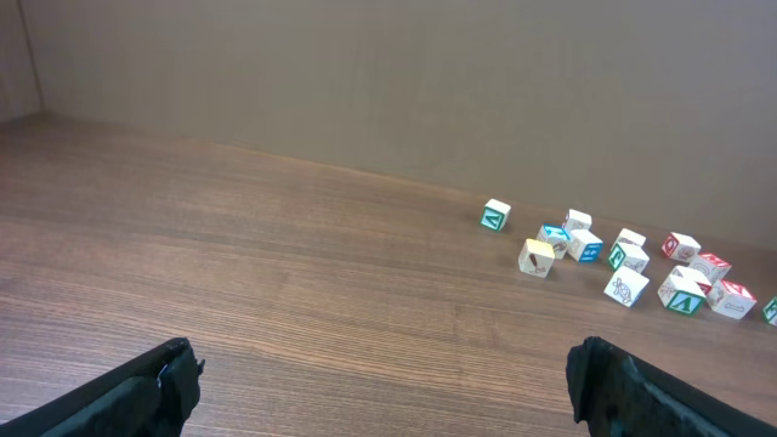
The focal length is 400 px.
Question: which way must the pale wooden cube @ column 536, row 259 travel sideways to end up centred in the photo?
Answer: left

Question: Considering only width, is the pale wooden cube @ column 536, row 259 too wide to pass between fingers opened to 0.05m? (yes/no)
Answer: no

Question: Using the wrist camera's axes, express the position of the green-faced bird cube @ column 554, row 236 relative to the pale wooden cube @ column 536, row 259 as left/right, up/down and forward/back distances.
Answer: right by 0.037m; up by 0.025m; forward by 0.039m

